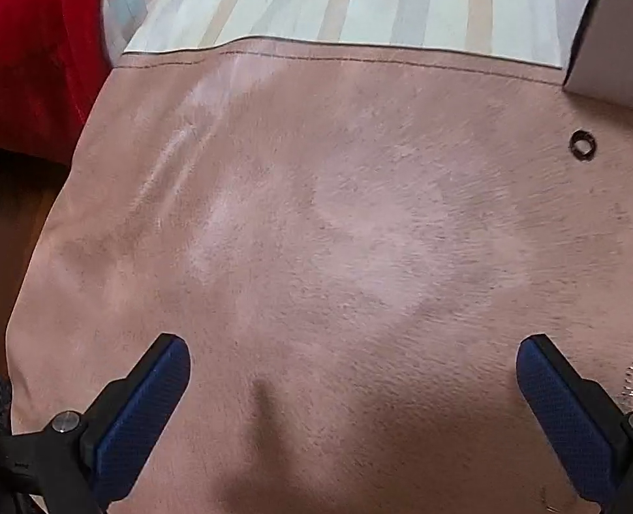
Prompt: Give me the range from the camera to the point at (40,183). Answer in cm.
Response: 84.8cm

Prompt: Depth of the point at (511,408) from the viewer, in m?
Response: 0.131m

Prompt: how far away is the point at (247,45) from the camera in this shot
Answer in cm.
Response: 20.2cm

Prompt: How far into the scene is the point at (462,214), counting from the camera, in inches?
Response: 6.0in

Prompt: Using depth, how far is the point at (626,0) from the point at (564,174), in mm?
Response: 79mm

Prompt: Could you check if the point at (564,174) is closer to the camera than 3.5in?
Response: no

